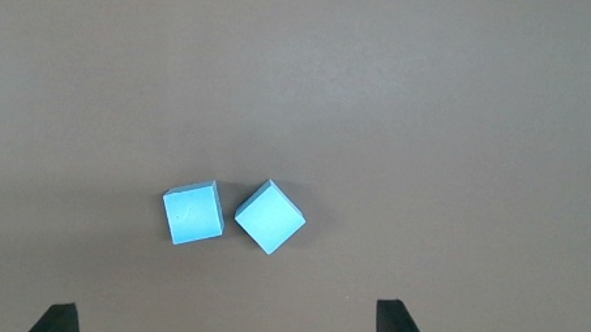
Give me the range from the camera to the blue block located at x=268, y=215. Reply in plain English. Its depth is about 60.4 centimeters.
Before I do anything, I need to know how wide the blue block located at x=268, y=215 is. Reply in plain English. My estimate is 6.2 centimeters.
